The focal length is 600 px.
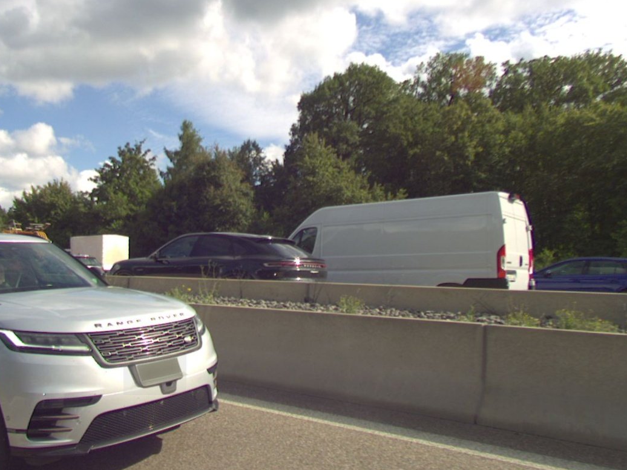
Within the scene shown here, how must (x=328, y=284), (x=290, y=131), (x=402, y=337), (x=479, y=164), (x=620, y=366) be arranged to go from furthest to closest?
(x=290, y=131), (x=479, y=164), (x=328, y=284), (x=402, y=337), (x=620, y=366)

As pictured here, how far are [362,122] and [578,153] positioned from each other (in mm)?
21809

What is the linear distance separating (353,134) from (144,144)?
19581 mm

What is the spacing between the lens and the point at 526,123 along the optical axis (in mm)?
47641

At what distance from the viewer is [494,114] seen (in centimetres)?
4840

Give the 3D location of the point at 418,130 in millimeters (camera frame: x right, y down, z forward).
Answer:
(8221, -8218, 51208)

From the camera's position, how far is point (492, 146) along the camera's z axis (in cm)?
4598

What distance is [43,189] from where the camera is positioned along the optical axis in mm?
60392

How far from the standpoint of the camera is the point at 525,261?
1155 centimetres

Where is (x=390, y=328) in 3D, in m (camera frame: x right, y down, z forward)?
(0.70, 0.87, 5.96)

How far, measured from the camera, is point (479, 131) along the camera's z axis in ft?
151

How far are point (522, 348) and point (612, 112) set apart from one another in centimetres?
4455

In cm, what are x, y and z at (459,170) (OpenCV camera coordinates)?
(986, -429, 4436)

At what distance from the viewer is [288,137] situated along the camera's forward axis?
6252 cm

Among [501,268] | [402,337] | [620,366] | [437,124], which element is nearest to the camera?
[620,366]

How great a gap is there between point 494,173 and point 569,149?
16.3ft

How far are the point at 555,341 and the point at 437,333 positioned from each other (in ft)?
3.12

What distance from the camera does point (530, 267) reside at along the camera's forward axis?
11.5 m

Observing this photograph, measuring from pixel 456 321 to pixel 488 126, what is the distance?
1731 inches

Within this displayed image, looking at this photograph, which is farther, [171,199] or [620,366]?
[171,199]

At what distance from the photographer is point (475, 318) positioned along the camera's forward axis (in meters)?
6.50

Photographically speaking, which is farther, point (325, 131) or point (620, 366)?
point (325, 131)

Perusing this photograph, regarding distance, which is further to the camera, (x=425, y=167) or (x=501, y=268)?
(x=425, y=167)
